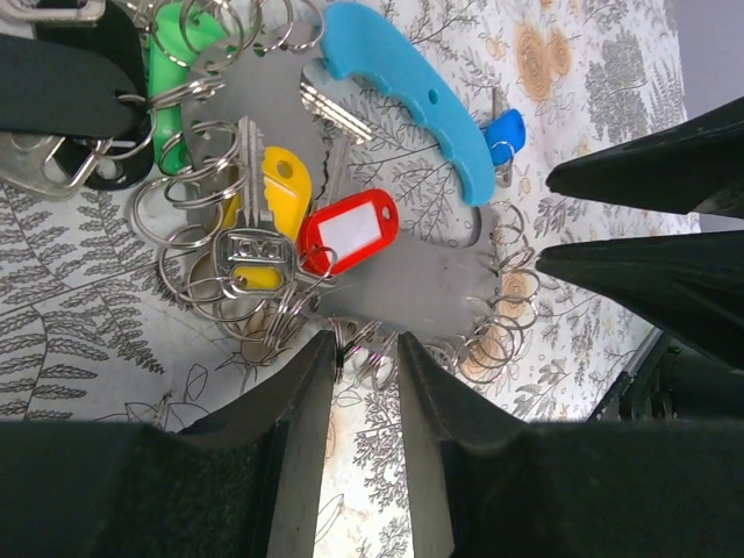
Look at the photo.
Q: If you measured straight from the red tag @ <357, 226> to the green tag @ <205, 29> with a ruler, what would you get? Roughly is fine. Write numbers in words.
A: Seven centimetres.
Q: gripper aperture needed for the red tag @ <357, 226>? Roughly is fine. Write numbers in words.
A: Two centimetres.
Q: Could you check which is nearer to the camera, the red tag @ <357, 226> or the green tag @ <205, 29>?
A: The green tag.
